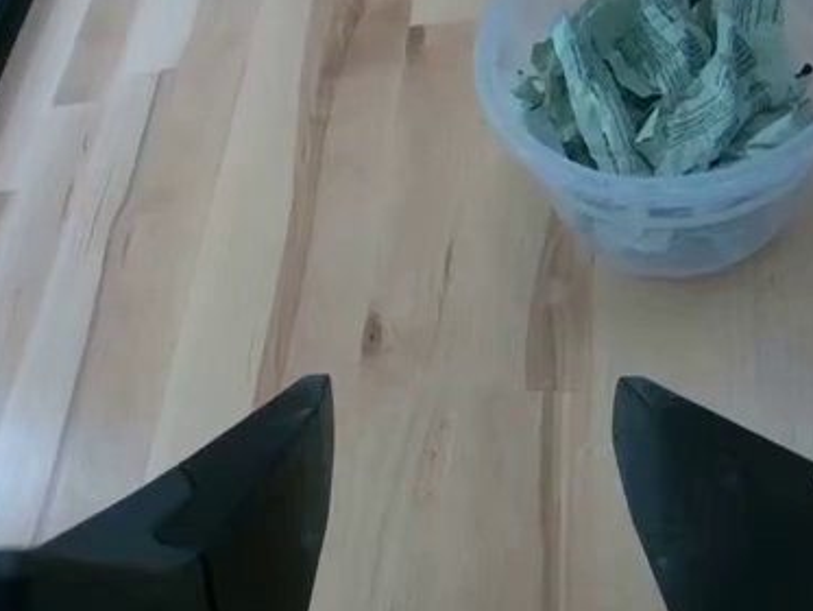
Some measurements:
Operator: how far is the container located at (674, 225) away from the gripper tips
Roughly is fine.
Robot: About 107 mm
